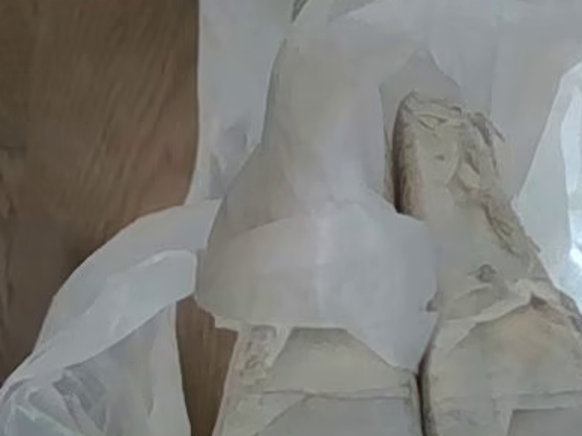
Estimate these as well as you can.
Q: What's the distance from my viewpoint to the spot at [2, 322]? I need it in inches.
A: Approx. 28.5 inches
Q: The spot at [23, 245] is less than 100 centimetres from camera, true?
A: Yes
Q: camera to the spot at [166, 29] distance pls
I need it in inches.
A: Approx. 28.9 inches
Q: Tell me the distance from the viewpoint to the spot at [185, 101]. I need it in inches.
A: Approx. 28.9 inches
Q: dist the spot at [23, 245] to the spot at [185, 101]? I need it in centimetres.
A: Approx. 16.1 centimetres
